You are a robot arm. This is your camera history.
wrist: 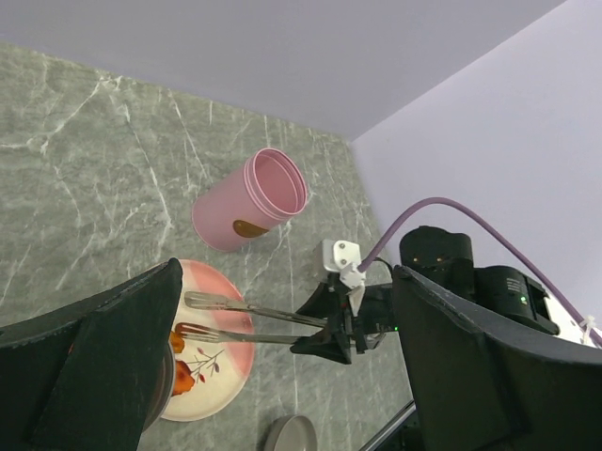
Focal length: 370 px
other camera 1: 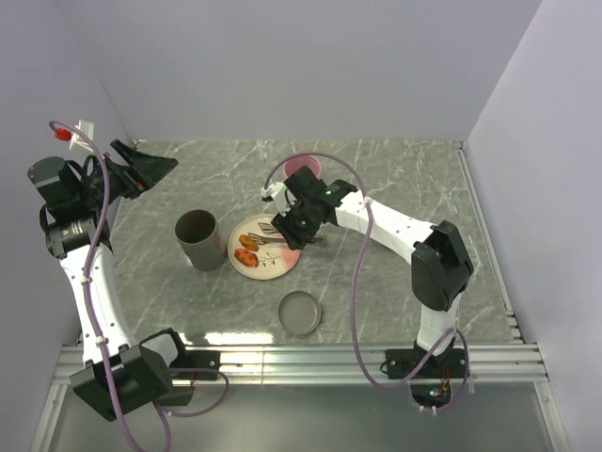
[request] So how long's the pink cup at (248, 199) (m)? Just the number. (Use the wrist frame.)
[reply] 0.186
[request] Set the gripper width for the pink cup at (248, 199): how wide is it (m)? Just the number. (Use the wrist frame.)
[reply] 0.100
